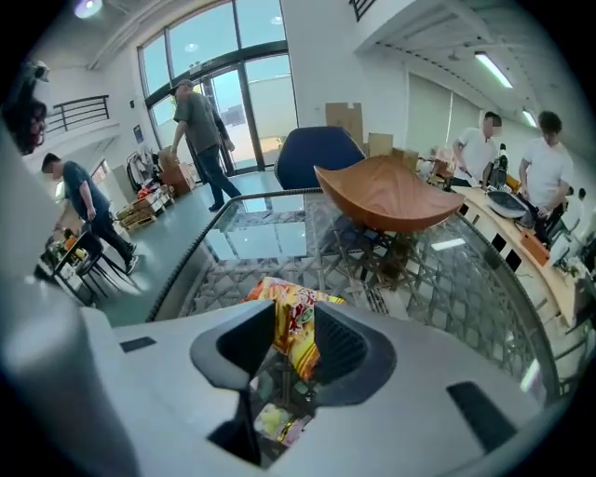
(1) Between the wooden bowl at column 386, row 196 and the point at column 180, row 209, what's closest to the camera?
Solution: wooden bowl at column 386, row 196
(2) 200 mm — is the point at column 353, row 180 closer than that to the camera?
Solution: No
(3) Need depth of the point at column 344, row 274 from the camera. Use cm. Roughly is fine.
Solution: 19
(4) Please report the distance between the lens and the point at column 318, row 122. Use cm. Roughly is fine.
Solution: 236
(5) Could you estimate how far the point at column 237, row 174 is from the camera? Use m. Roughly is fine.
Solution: 3.21
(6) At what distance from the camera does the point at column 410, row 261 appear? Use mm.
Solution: 187
